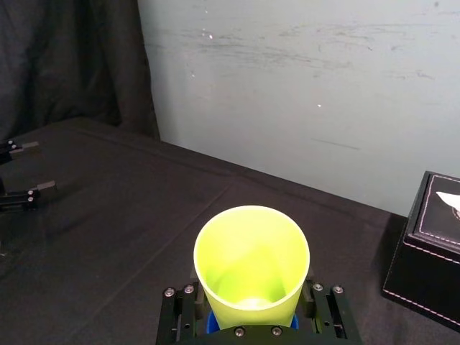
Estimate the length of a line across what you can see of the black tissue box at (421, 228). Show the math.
True span ≈ 13.5 cm
Opposite edges: (421, 183), (421, 313)
Span in pixels = 313 - 183 = 130 px
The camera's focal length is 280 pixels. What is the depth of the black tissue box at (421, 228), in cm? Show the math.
Distance = focal length × true span / span in pixels = 280 × 13.5 / 130 = 29.1 cm
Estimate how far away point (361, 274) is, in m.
0.334
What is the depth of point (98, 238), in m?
0.405
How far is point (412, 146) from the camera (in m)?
0.594
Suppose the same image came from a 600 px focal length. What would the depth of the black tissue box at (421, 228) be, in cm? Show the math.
Distance = focal length × true span / span in pixels = 600 × 13.5 / 130 = 62.3 cm
